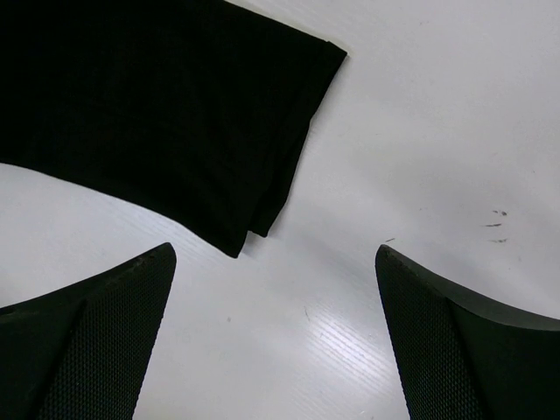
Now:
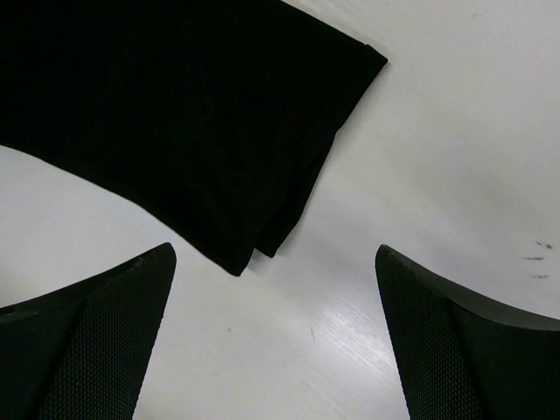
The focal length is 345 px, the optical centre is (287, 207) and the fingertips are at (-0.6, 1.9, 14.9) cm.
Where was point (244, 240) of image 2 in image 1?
[238, 223]
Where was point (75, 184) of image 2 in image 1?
[76, 192]
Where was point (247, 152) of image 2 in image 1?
[235, 143]
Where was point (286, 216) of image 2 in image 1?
[274, 196]
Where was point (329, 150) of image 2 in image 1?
[306, 135]
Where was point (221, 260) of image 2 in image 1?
[219, 243]
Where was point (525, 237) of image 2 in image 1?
[483, 208]
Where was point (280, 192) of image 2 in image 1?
[267, 175]
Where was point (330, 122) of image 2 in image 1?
[304, 110]
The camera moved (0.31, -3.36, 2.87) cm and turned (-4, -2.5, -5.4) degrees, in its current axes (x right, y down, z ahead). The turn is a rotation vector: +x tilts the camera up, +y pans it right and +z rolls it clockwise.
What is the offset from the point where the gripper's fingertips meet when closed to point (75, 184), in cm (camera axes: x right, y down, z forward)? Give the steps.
Match in image 1: (76, 192)
Lens distortion: small
Corrected for the turn = (76, 192) rotated by (4, 2.5, 5.4) degrees = (98, 150)
Disparity in y = 150 - 184 = -34 px
Pixels from centre = 150 - 207 = -57 px
Depth = (focal length × move down - pixels from centre × move ahead) / disparity = (345 × (-3.36) - (-57) × 2.87) / (-34) = (-1159.2 - (-163.59)) / (-34) = -995.61 / (-34) = 29.3 cm
Right of the camera ≈ -18.3 cm
Down from the camera ≈ -2.0 cm
From the fingertips = (right, down, depth) - fingertips = (-18.3, -2.0, 29.3) - (-0.6, 1.9, 14.9) = (-17.7, -3.9, 14.4) cm
Between the fingers? no
